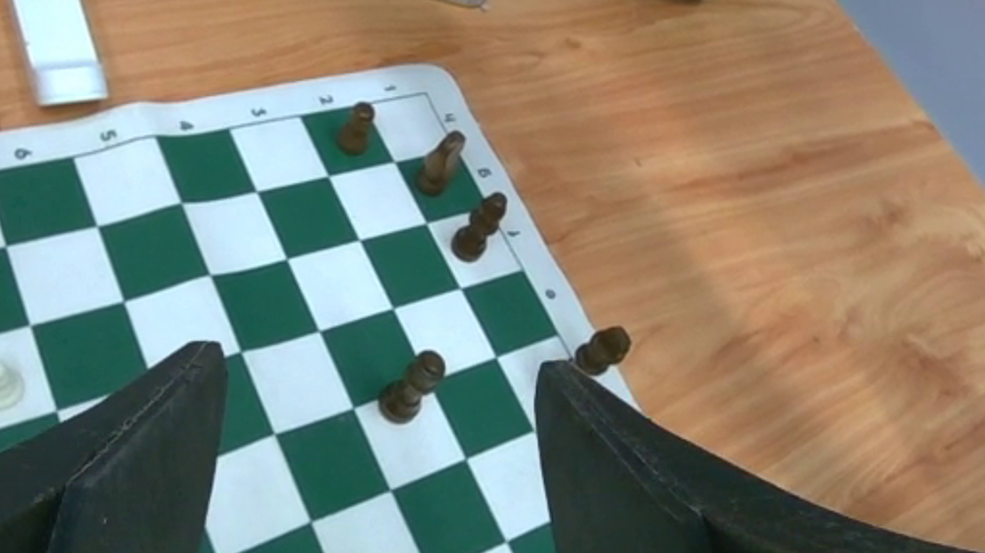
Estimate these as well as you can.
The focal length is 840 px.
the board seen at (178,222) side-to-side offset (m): 0.092 to the left
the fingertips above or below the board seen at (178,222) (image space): below
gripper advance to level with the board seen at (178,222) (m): 0.167
